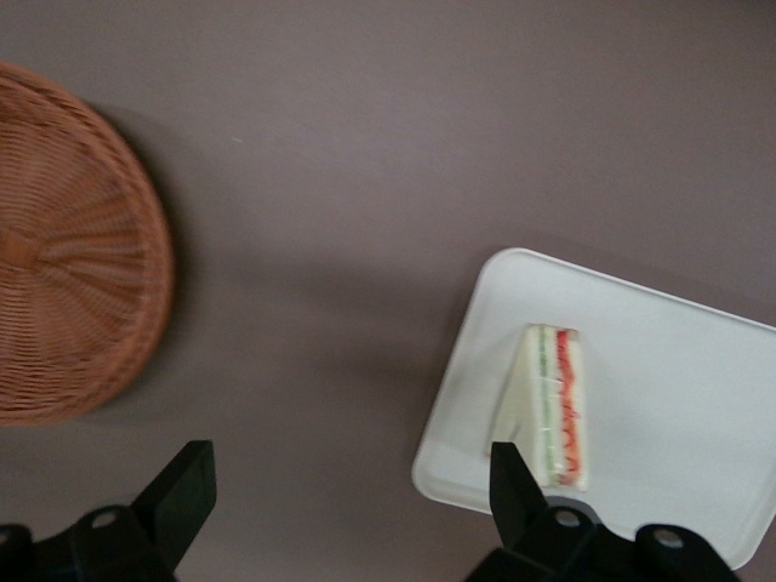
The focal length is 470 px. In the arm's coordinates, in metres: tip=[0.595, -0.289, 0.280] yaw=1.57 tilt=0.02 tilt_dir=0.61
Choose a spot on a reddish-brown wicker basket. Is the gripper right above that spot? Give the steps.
Reddish-brown wicker basket: at (61, 243)
Where the gripper would land: (372, 299)
Error right in the image ≈ -0.272 m
Error up in the image ≈ 0.057 m
Image right, in the arm's axes = (cos(yaw), sin(yaw)) = (cos(1.57), sin(1.57)) = (0.001, 1.000)
Image up, in the arm's axes = (-sin(yaw), cos(yaw)) = (-1.000, 0.001)
Move = error right × image right + error up × image up = -0.272 × (0.001, 1.000) + 0.057 × (-1.000, 0.001) = (-0.057, -0.272) m
Goal = tip + move = (0.595, -0.289) + (-0.057, -0.272) = (0.538, -0.561) m
Length of the move = √((-0.057)² + (-0.272)²) = 0.278 m
Lined up (within 0.02 m)? 0.278 ≥ 0.02, so no
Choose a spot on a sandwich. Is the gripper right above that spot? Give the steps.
Sandwich: at (552, 406)
Where the gripper would land: (372, 299)
Error right in the image ≈ 0.146 m
Error up in the image ≈ -0.078 m
Image right, in the arm's axes = (cos(yaw), sin(yaw)) = (cos(1.57), sin(1.57)) = (0.001, 1.000)
Image up, in the arm's axes = (-sin(yaw), cos(yaw)) = (-1.000, 0.001)
Move = error right × image right + error up × image up = 0.146 × (0.001, 1.000) + (-0.078) × (-1.000, 0.001) = (0.078, 0.146) m
Goal = tip + move = (0.595, -0.289) + (0.078, 0.146) = (0.673, -0.143) m
Length of the move = √(0.078² + 0.146²) = 0.166 m
Lined up (within 0.02 m)? 0.166 ≥ 0.02, so no
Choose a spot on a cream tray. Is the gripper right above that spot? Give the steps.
Cream tray: at (691, 388)
Where the gripper would land: (372, 299)
Error right in the image ≈ 0.309 m
Error up in the image ≈ -0.094 m
Image right, in the arm's axes = (cos(yaw), sin(yaw)) = (cos(1.57), sin(1.57)) = (0.001, 1.000)
Image up, in the arm's axes = (-sin(yaw), cos(yaw)) = (-1.000, 0.001)
Move = error right × image right + error up × image up = 0.309 × (0.001, 1.000) + (-0.094) × (-1.000, 0.001) = (0.094, 0.309) m
Goal = tip + move = (0.595, -0.289) + (0.094, 0.309) = (0.689, 0.020) m
Length of the move = √(0.094² + 0.309²) = 0.323 m
Lined up (within 0.02 m)? 0.323 ≥ 0.02, so no
